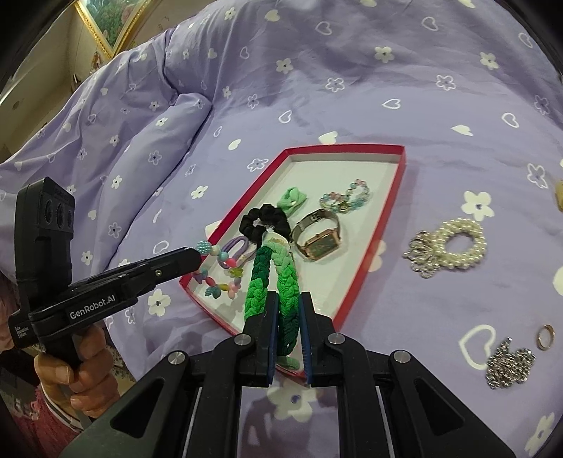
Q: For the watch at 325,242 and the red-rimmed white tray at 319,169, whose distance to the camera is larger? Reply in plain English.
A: Checking the watch at 325,242 against the red-rimmed white tray at 319,169, the farther from the camera turns out to be the red-rimmed white tray.
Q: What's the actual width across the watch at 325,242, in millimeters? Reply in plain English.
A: The real width of the watch at 325,242 is roughly 57 millimeters.
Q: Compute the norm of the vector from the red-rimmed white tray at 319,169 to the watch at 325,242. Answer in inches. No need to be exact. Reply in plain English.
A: A straight line from the red-rimmed white tray at 319,169 to the watch at 325,242 would be 6 inches long.
